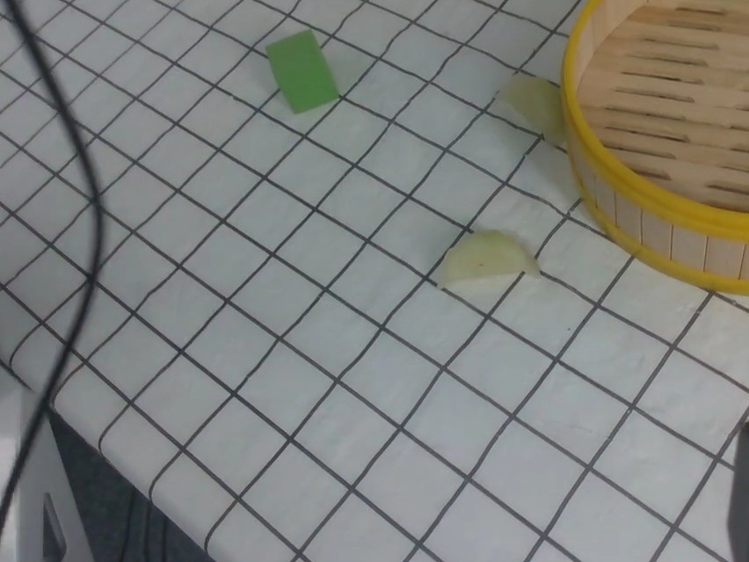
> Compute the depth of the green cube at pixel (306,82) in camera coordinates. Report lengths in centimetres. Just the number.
54.9
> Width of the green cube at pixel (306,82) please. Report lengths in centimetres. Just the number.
3.6
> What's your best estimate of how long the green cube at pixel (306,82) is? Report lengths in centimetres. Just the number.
5.1
